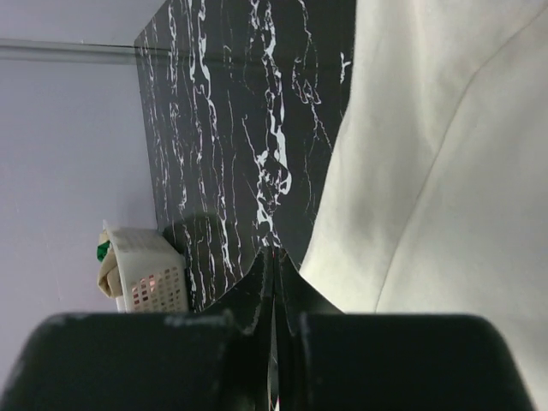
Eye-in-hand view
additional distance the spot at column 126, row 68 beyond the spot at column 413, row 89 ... 530 millimetres
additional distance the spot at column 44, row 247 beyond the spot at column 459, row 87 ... 541 millimetres
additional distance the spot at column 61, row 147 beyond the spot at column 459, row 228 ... 509 millimetres
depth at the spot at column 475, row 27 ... 122 millimetres
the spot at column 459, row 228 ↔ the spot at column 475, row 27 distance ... 78 millimetres
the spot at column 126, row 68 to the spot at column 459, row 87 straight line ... 709 millimetres
